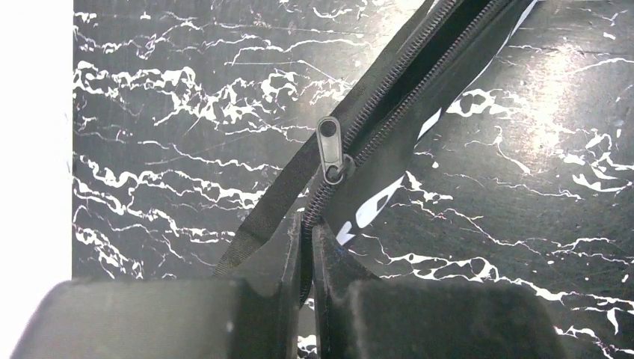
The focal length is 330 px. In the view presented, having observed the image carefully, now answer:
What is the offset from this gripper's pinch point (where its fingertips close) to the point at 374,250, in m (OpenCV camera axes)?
(0.070, 0.055, 0.195)

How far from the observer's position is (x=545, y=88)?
0.898ft

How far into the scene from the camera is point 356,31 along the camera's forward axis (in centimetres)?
32.0

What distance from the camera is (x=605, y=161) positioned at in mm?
266

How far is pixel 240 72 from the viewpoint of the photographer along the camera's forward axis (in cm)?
36.9

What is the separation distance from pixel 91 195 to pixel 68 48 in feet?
0.69

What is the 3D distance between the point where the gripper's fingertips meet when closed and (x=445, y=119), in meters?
0.21

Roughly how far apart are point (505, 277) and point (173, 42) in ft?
1.47

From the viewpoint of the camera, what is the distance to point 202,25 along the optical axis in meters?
0.38

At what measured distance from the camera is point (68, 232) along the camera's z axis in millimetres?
508

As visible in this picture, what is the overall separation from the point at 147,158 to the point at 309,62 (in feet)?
0.84

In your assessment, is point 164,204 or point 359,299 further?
point 164,204

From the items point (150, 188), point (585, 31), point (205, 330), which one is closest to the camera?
point (205, 330)

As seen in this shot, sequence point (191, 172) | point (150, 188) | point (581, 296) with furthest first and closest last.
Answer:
point (150, 188) > point (191, 172) > point (581, 296)

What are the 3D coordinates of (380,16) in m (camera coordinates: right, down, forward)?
(0.068, -0.161, 0.310)

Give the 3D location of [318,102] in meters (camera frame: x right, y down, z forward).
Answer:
(0.009, -0.085, 0.343)

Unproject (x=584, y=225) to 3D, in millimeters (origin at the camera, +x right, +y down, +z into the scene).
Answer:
(237, 37, 277)

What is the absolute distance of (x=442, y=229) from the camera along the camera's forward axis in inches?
12.52

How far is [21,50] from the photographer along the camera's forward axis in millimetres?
407

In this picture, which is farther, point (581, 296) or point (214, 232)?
point (214, 232)

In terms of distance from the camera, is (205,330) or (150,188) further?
(150,188)

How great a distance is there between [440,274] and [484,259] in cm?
4.4

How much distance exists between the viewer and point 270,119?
365 mm

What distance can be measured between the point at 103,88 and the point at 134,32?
0.09 meters

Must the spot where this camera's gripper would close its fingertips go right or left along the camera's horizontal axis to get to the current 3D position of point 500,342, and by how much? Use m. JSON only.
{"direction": "right", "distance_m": 0.019}

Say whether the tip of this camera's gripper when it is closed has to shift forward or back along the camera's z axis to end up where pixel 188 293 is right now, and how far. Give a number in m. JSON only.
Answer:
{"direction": "back", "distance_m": 0.117}

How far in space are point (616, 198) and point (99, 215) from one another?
61.1 cm
